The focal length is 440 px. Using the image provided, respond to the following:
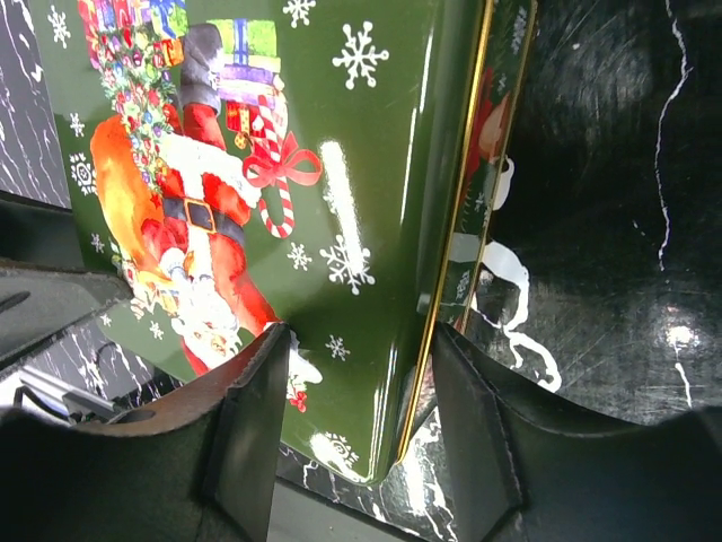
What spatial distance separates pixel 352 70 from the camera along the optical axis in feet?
0.33

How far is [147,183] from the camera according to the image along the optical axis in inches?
6.25

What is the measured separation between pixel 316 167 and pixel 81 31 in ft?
0.34

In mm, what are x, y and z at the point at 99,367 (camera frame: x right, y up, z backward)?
(-280, -96, -461)

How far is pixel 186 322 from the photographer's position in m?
0.18

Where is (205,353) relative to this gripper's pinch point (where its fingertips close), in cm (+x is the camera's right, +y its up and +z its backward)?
(-6.4, -1.3, -3.1)

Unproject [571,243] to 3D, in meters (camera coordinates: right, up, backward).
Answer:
(0.069, 0.011, -0.147)

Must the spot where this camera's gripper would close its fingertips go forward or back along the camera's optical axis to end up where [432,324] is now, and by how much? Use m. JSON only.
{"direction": "back", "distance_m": 0.021}

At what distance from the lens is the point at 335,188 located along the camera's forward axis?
11.5 cm

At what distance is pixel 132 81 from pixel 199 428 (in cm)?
12.5

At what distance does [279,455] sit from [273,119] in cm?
8.4

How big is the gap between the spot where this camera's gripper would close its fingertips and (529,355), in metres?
0.07

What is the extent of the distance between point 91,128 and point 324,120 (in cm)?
11.0

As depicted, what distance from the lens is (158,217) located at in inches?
6.41

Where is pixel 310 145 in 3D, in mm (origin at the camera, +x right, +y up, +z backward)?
(-14, 34, -114)

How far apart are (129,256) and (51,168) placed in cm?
23.1

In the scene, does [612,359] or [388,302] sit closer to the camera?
[388,302]

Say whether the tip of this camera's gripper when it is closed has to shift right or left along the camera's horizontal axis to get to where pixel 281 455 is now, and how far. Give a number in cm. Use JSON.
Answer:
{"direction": "left", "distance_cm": 1.8}

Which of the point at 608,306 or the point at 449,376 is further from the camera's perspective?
the point at 608,306

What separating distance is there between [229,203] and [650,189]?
0.13 meters

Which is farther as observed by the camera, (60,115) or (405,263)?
(60,115)

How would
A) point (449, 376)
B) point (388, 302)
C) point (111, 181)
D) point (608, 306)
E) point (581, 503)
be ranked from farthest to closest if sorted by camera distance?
point (111, 181) → point (608, 306) → point (388, 302) → point (449, 376) → point (581, 503)

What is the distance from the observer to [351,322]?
13.0 cm

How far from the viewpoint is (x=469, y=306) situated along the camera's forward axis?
0.533 feet

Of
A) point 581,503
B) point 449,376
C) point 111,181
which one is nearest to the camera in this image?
point 581,503

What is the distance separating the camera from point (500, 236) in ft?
0.53

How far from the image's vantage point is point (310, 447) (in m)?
0.16
